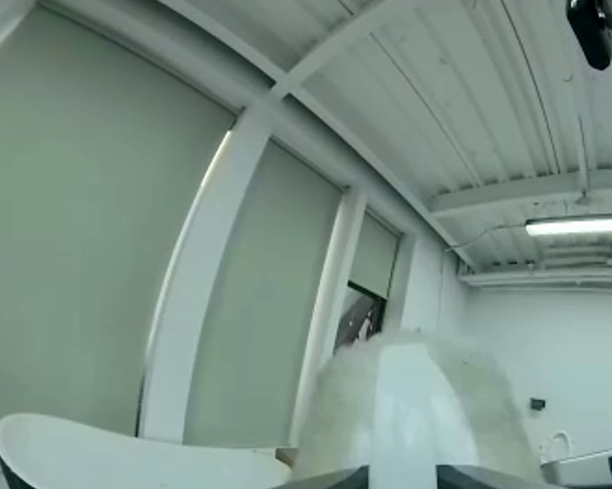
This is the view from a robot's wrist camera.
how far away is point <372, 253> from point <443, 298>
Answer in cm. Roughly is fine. 110 centimetres
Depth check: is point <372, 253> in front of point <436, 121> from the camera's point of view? no
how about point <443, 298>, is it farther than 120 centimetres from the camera yes
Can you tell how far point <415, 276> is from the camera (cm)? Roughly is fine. 261 centimetres
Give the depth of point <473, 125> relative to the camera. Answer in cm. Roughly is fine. 178 centimetres
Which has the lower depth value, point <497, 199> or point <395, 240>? point <497, 199>
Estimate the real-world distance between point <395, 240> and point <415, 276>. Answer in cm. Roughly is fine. 42 centimetres
